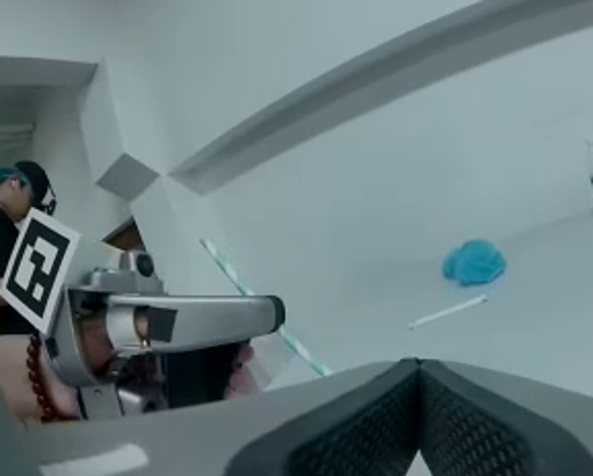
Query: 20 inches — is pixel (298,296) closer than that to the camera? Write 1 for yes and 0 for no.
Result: 0
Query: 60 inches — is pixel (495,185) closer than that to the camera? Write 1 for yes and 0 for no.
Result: 1
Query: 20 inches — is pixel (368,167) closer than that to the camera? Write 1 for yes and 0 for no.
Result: 0
